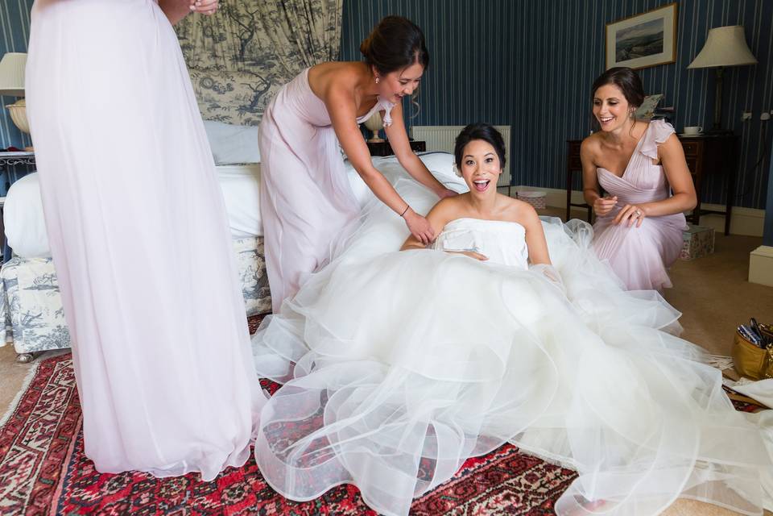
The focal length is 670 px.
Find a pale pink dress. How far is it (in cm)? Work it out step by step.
Position in the image: (303, 185)
Edges: (276, 310), (307, 71)
Apparent size = √((307 − 276)² + (310 − 71)²) = 241 px
True size ≈ 83.5 cm
Distance from the camera = focal length × true size ÷ apparent size = 670 × 83.5 ÷ 241 = 232.1 cm
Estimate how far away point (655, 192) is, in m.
2.489
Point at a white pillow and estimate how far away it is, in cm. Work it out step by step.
Position in the image: (233, 143)
Edges: (204, 127), (259, 154)
Apparent size = √((259 − 204)² + (154 − 127)²) = 61 px
True size ≈ 34.5 cm
Distance from the camera = focal length × true size ÷ apparent size = 670 × 34.5 ÷ 61 = 378.9 cm
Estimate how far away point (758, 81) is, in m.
3.661
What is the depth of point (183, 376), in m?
1.536
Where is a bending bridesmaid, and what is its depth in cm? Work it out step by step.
Position in the image: (317, 156)
Edges: (274, 311), (402, 18)
Apparent size = √((402 − 274)² + (311 − 18)²) = 320 px
True size ≈ 109.5 cm
Distance from the camera = focal length × true size ÷ apparent size = 670 × 109.5 ÷ 320 = 229.3 cm
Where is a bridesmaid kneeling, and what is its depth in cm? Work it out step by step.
Position in the image: (635, 184)
Edges: (616, 68), (651, 289)
Apparent size = √((651 − 616)² + (289 − 68)²) = 224 px
True size ≈ 81.7 cm
Distance from the camera = focal length × true size ÷ apparent size = 670 × 81.7 ÷ 224 = 244.4 cm
